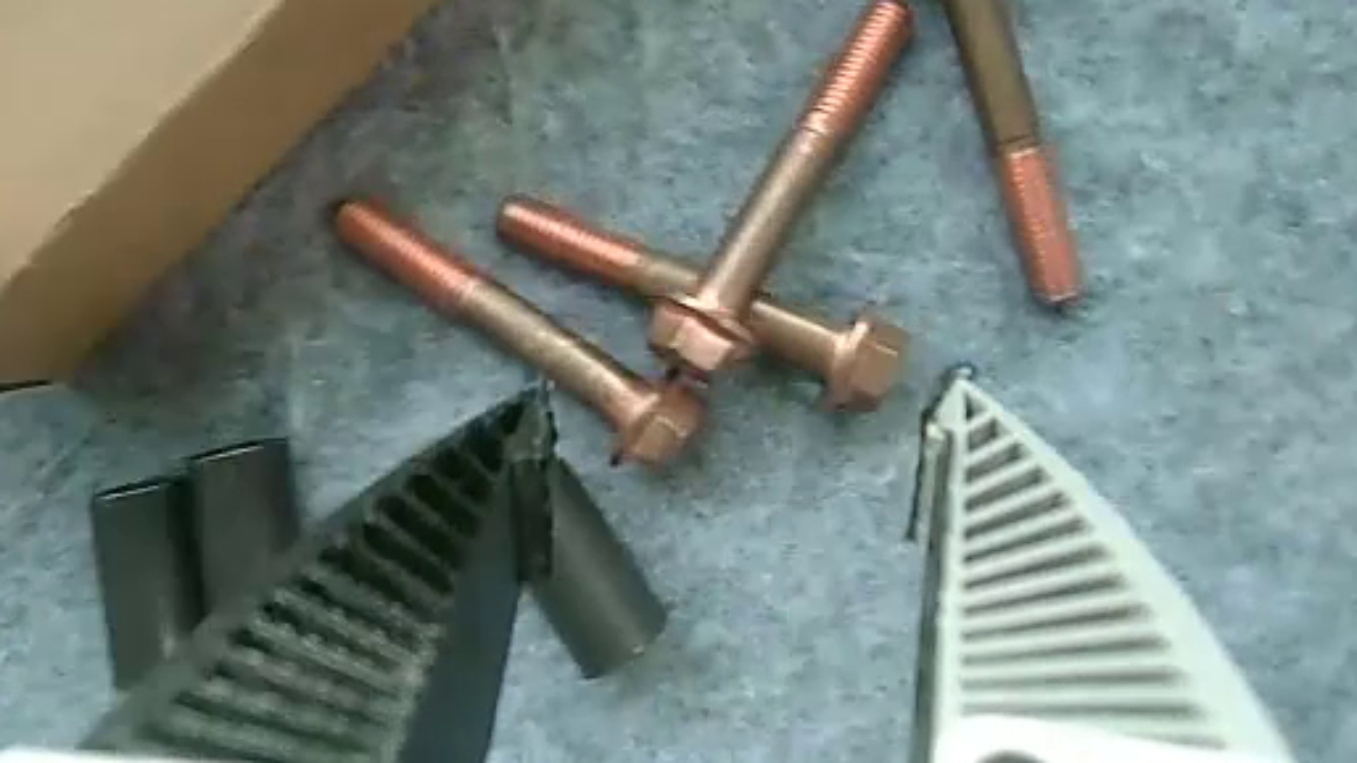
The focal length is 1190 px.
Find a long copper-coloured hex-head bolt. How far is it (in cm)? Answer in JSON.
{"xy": [656, 415], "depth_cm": 20.0}
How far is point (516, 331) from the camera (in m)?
0.210
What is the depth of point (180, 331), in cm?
22.2
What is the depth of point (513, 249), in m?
0.219
